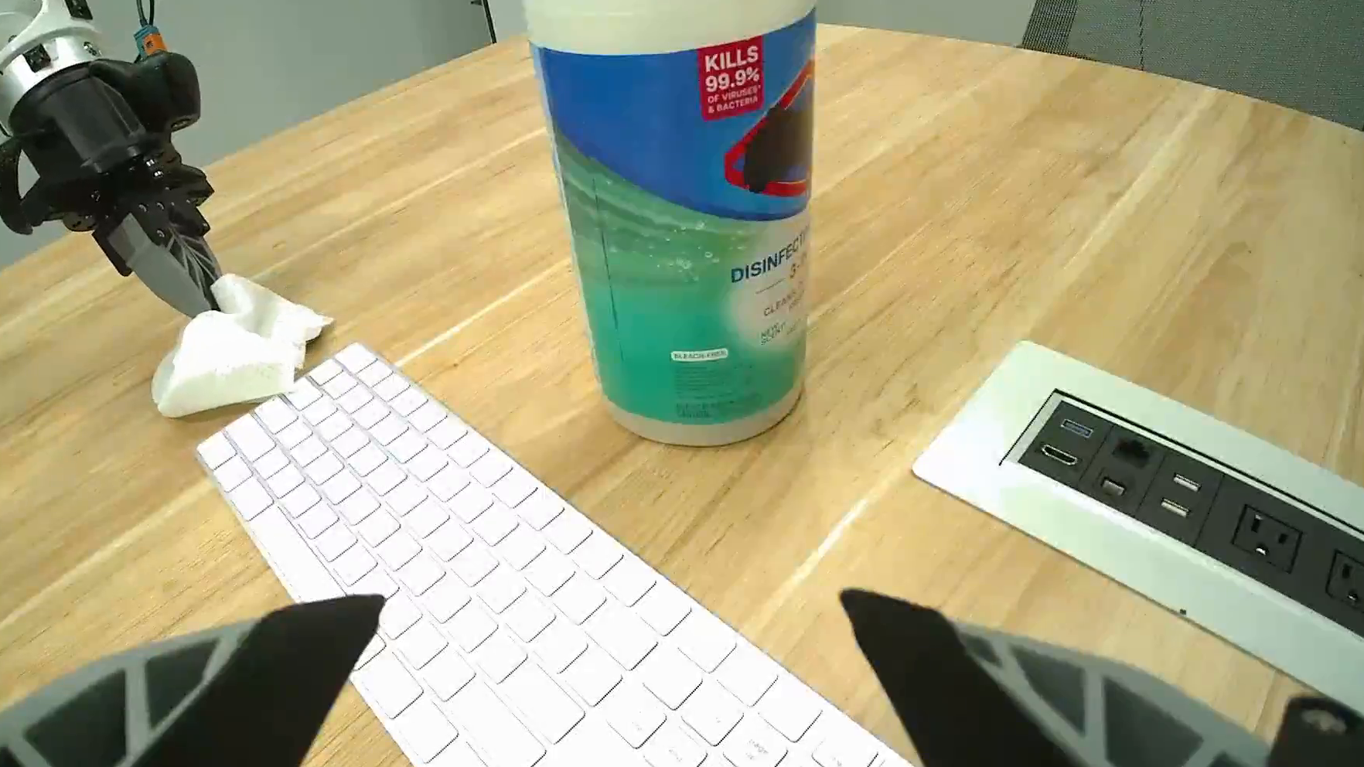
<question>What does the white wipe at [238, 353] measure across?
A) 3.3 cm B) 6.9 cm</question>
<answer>B)</answer>
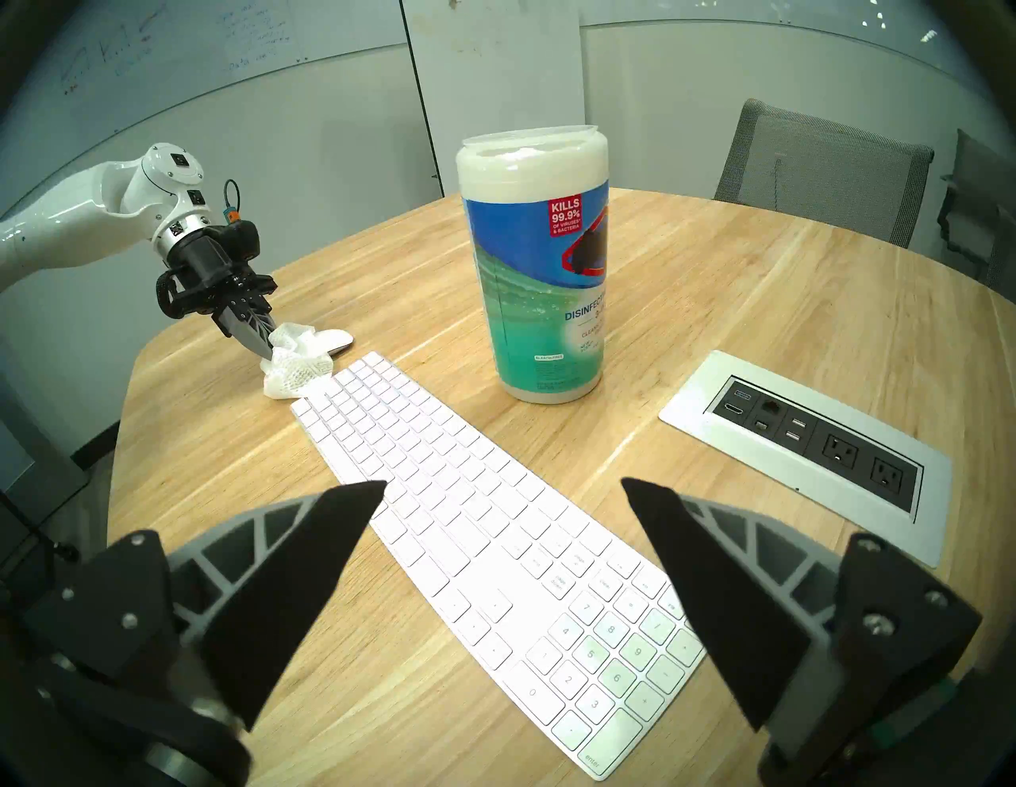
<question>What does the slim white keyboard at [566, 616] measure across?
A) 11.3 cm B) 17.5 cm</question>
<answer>A)</answer>
